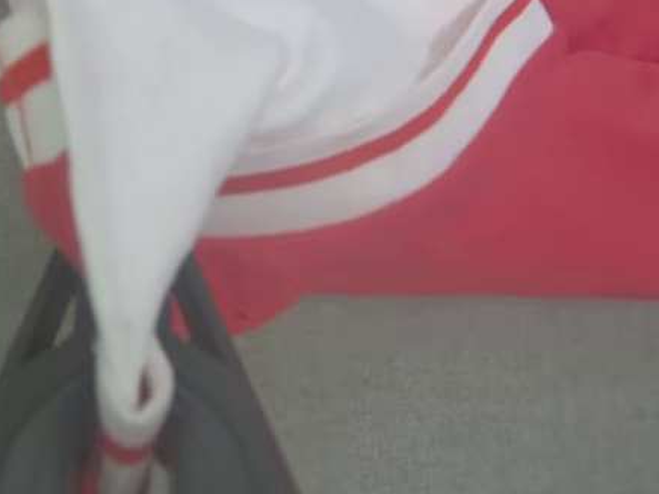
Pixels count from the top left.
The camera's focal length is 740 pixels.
Q1. Which one is closer up, pixel 602,348 or pixel 315,455?
A1. Pixel 315,455

Q2. Tell me the distance from the viewpoint to pixel 593,64. A rough figure will do.
A2. Roughly 9in

Q3. Tell me if pixel 469,393 is farther away than pixel 490,82. Answer yes or no.
A3. Yes

Q4. Please estimate how far pixel 315,455 lies from pixel 490,82. A rough figure will do.
A4. Roughly 4in

Q5. How far is pixel 602,348 from pixel 593,64? A rough figure will do.
A5. Roughly 3in

